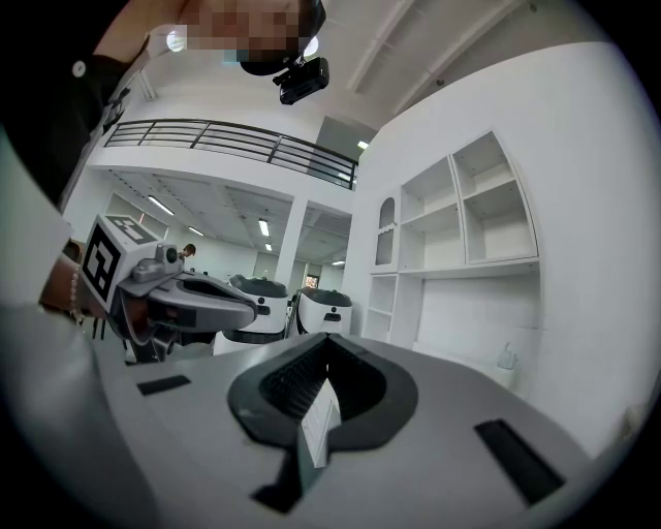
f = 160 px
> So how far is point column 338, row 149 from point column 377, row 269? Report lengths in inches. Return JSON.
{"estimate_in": 152.7}
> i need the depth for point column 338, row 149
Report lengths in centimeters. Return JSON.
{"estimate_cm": 358.3}
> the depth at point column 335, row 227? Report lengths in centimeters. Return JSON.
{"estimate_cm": 368.8}
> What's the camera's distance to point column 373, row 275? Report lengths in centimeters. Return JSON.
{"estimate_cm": 113.6}
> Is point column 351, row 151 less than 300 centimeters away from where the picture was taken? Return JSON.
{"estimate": false}
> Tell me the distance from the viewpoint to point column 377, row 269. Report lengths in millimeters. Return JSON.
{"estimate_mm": 1087}
